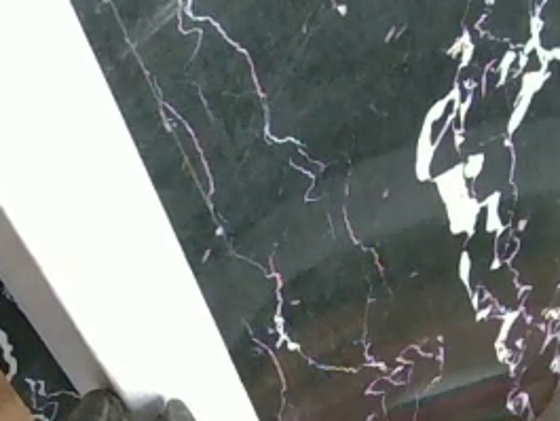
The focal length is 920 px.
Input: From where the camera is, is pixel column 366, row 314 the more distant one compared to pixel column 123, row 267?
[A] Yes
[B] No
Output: A
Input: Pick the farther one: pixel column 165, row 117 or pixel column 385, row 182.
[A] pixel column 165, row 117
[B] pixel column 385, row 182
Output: B
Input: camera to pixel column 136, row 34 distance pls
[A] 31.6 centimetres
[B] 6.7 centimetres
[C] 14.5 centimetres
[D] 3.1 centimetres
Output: C
